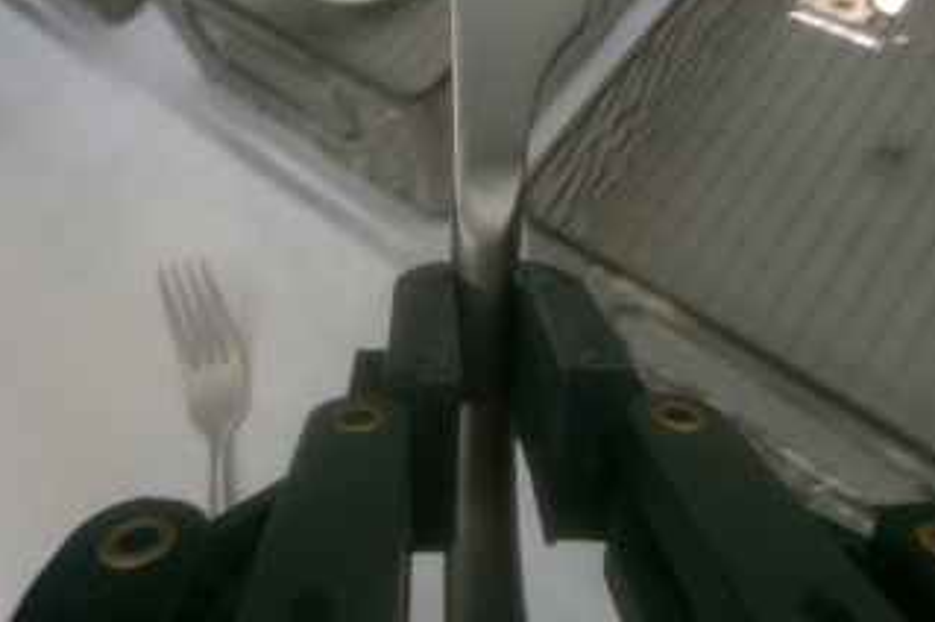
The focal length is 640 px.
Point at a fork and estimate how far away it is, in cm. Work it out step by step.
Pixel: (209, 356)
Opposite edges: (186, 390), (246, 377)
Size in the image = sqrt((246 - 186)**2 + (390 - 377)**2) = 61 px
Physical size ~ 2.3 cm
Distance = focal length * physical size / size in the image = 640 * 2.3 / 61 = 24.1 cm
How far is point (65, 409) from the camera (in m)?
0.241
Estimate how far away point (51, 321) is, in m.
0.257
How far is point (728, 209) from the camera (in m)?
0.234
